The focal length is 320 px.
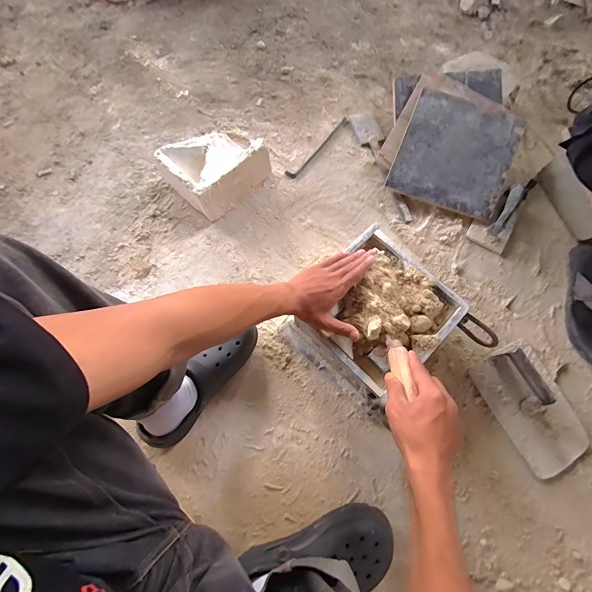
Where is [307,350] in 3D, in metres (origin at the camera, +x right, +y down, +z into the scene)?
(0.022, 0.109, 0.648)

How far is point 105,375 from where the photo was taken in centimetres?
22.0

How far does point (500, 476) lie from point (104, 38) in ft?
4.913

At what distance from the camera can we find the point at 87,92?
888mm

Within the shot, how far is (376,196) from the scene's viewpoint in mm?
775

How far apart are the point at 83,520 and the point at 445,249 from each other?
0.761 m

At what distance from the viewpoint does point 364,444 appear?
607mm

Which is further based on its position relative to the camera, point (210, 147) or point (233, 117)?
point (233, 117)

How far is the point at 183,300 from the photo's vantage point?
28.4 cm

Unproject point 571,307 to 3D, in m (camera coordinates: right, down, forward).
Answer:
(0.573, 0.023, 0.667)

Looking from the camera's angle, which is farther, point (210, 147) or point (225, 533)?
point (210, 147)

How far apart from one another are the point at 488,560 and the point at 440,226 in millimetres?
657

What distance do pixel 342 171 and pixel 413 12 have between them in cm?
63.7

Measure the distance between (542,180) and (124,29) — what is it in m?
1.254

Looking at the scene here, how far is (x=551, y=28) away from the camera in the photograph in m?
0.989

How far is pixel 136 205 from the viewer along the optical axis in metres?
0.772

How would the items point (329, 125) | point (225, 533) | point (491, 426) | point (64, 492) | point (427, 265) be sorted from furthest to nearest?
point (329, 125) > point (427, 265) > point (491, 426) > point (225, 533) > point (64, 492)

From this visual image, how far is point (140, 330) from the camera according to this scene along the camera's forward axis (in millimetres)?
244

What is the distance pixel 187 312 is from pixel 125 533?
0.860 ft

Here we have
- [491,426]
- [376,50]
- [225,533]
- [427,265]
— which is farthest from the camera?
[376,50]

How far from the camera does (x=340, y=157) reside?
0.804 m

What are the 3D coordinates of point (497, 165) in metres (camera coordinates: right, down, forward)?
(0.457, -0.295, 0.727)

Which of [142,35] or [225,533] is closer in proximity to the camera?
[225,533]
